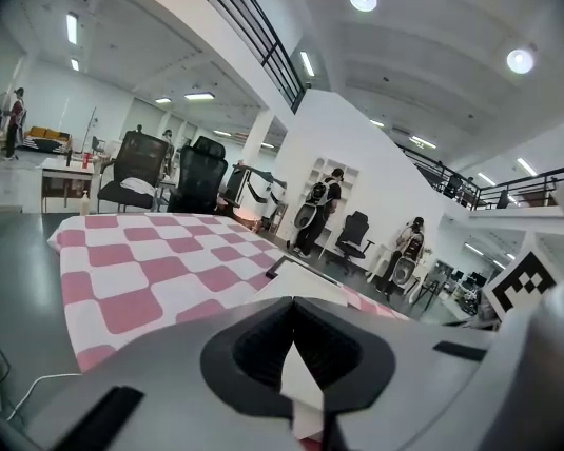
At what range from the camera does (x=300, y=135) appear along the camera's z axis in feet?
11.239

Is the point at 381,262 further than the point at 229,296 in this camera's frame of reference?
Yes

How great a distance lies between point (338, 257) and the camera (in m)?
3.214

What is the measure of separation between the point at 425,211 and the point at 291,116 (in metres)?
3.769

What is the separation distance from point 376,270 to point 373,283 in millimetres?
315

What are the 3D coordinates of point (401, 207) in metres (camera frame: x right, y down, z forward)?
(2.451, -0.367, 2.797)

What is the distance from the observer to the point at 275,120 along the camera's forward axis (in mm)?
3244

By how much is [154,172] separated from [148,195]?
28.1 cm

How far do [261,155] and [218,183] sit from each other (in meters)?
4.762

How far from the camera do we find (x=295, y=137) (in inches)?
136.71

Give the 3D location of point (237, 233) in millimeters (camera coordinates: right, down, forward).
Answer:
(-168, 31, 598)

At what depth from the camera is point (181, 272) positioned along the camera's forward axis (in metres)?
0.287

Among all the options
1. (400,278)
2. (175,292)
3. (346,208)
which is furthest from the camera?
(346,208)

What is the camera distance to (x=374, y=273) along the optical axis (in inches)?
104.42

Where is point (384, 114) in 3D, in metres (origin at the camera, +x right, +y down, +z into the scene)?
(4.434, -4.875, 5.312)

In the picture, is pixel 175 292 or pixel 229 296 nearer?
pixel 175 292

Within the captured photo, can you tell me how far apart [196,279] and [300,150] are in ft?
12.065

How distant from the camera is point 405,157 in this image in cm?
268.2

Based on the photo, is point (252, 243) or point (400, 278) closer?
point (252, 243)

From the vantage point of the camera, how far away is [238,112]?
12.541 ft

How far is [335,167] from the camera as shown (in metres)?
3.141

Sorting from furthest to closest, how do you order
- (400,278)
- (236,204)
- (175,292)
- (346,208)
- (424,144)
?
1. (424,144)
2. (346,208)
3. (400,278)
4. (236,204)
5. (175,292)

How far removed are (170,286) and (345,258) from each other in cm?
325.3
